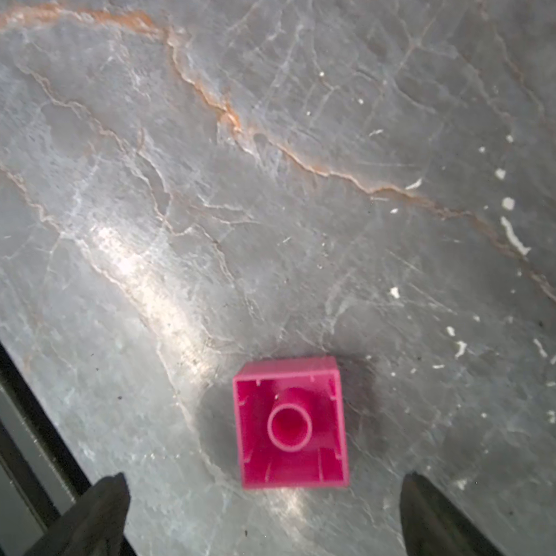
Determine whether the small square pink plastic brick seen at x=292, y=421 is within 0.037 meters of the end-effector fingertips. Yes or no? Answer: yes
